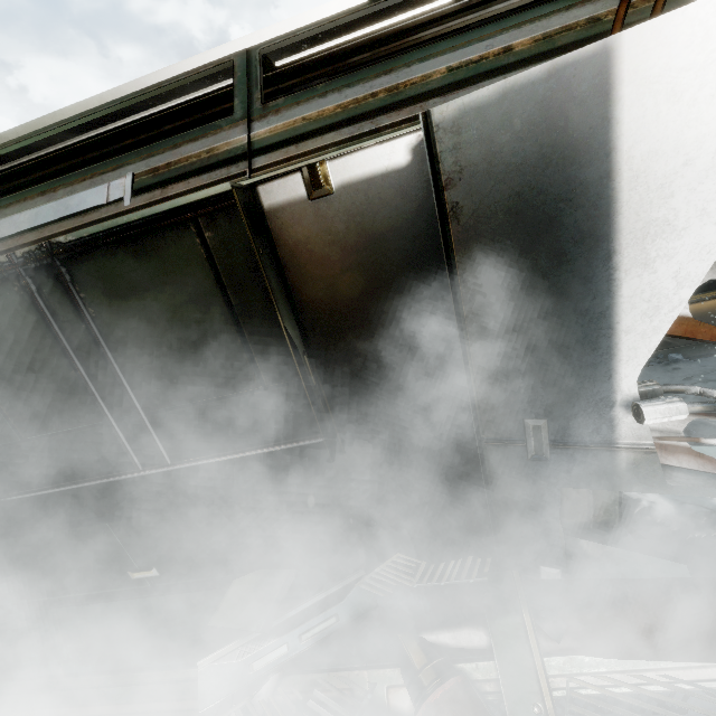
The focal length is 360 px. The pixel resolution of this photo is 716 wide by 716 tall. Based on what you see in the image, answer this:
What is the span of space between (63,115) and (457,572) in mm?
6534

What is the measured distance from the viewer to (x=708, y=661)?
1.76m

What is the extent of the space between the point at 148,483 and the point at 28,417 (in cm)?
86

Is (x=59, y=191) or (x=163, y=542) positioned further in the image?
(x=163, y=542)

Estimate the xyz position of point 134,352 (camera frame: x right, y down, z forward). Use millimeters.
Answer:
(-1305, -29, 2094)

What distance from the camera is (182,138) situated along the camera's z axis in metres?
2.24

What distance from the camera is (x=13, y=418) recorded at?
7.71 feet

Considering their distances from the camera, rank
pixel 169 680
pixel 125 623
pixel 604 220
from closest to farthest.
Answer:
1. pixel 604 220
2. pixel 169 680
3. pixel 125 623

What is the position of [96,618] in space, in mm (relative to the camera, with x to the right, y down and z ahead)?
(-2141, 2131, 2934)

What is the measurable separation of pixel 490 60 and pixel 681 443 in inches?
84.6

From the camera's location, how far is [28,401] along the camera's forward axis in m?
2.29

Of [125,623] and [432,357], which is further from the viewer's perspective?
[125,623]

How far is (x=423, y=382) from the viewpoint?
88.6 inches

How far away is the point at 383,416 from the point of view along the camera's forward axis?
94.5 inches

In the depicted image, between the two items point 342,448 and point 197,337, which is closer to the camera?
point 197,337

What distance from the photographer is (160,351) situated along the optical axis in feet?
6.82

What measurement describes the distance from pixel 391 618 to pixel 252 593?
3.40 feet

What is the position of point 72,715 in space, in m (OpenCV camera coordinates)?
(-1.91, 2.39, 2.40)

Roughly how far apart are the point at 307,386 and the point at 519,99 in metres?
1.67

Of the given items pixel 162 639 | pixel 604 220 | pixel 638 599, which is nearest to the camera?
pixel 604 220

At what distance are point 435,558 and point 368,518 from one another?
1.84 feet

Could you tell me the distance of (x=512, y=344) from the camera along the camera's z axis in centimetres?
168

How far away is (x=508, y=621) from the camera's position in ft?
6.49
